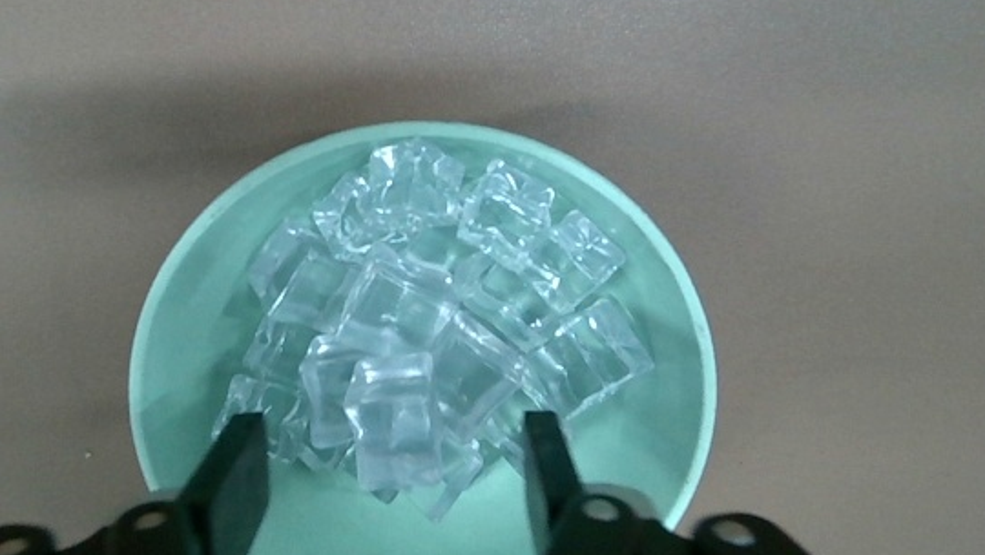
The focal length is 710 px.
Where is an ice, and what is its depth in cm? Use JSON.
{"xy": [506, 207], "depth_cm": 17.2}
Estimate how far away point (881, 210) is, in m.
0.206
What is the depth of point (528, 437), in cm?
14.4
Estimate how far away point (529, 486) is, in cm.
14.4
